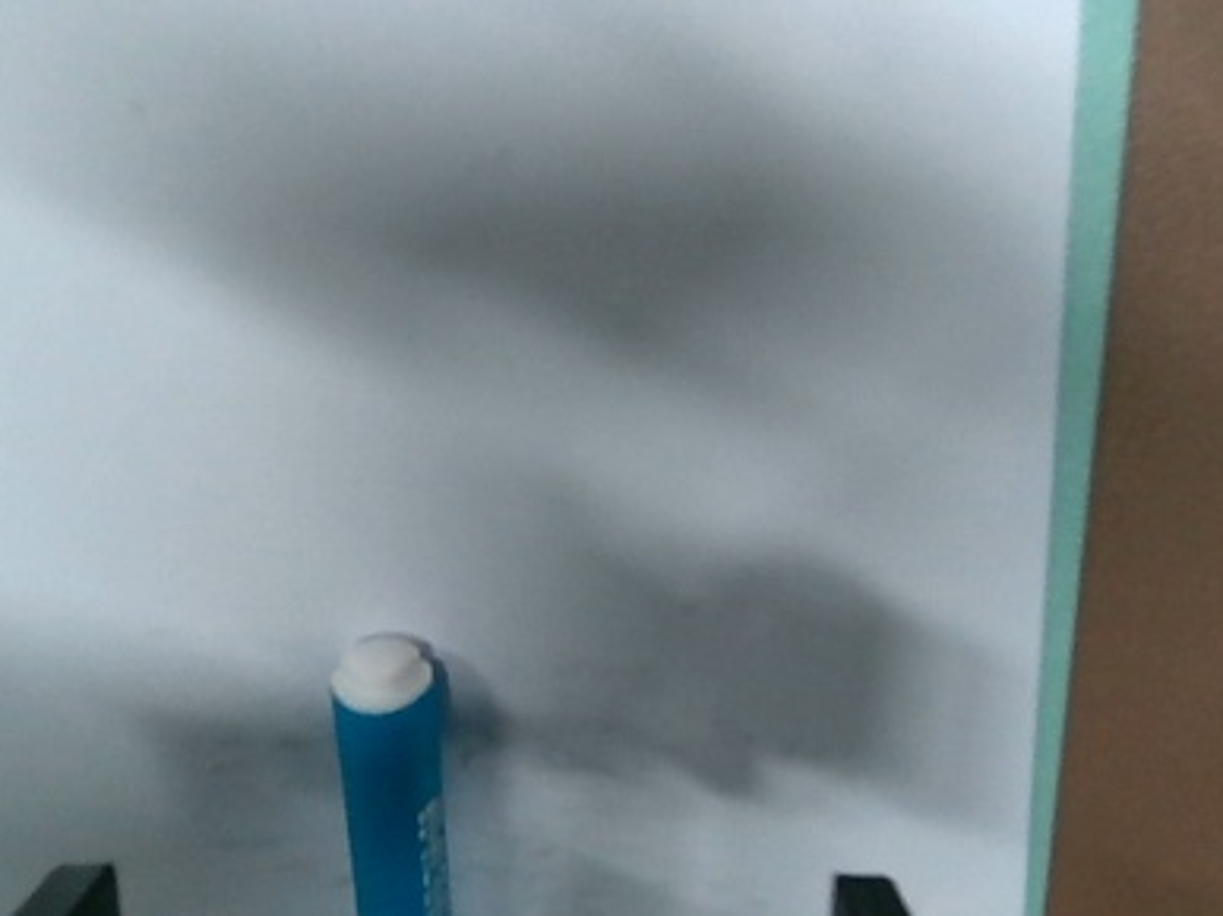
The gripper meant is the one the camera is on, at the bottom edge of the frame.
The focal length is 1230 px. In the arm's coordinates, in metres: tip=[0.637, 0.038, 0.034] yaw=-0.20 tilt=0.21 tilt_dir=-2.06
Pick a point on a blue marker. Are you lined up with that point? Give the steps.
Blue marker: pixel (387, 677)
Where the gripper would land: (510, 765)
Offset right in the image ~ -0.018 m
Offset up in the image ~ 0.020 m
Image right, in the arm's axes = (cos(yaw), sin(yaw)) = (cos(-0.20), sin(-0.20)) = (0.980, -0.199)
Image up, in the arm's axes = (-sin(yaw), cos(yaw)) = (0.199, 0.980)
Move = offset right * image right + offset up * image up = -0.018 * (0.980, -0.199) + 0.020 * (0.199, 0.980) = (-0.014, 0.023) m
Target = tip + move = (0.637, 0.038) + (-0.014, 0.023) = (0.623, 0.061) m
Distance to move = sqrt((-0.014)**2 + 0.023**2) = 0.027 m
Lined up (within 0.02 m)? 0.027 >= 0.02, so no
